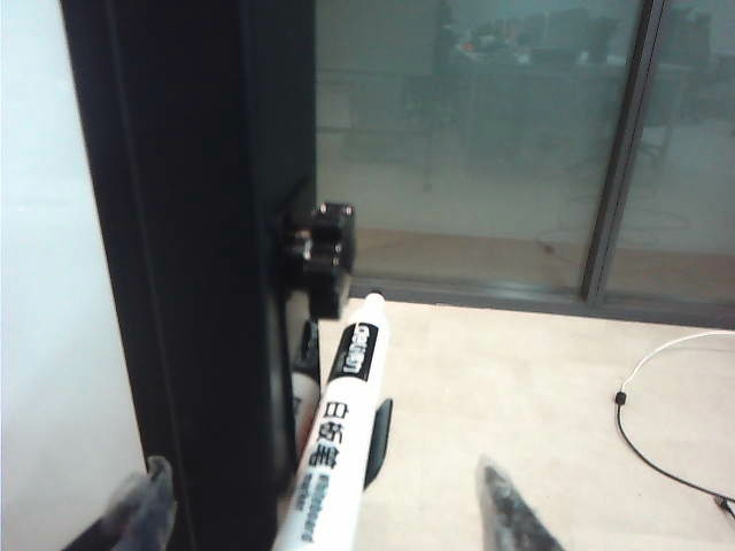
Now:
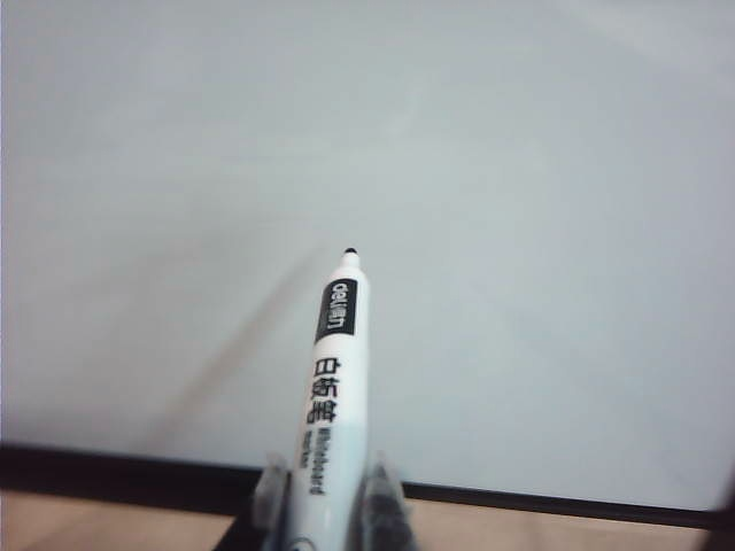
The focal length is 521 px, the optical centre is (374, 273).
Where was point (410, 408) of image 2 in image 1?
out of view
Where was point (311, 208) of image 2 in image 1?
out of view
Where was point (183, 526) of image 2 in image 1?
out of view
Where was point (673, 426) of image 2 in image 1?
out of view
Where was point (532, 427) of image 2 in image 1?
out of view
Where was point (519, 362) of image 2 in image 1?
out of view
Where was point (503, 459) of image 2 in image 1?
out of view
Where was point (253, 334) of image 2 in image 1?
out of view
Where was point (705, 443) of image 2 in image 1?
out of view
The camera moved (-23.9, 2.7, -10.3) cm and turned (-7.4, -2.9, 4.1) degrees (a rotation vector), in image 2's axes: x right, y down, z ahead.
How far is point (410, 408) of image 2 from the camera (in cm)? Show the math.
Match in image 1: out of view, so can't triangulate
Estimated depth ≈ 30.3 cm
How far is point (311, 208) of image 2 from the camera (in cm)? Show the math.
Match in image 1: out of view, so can't triangulate
Estimated depth ≈ 25.7 cm
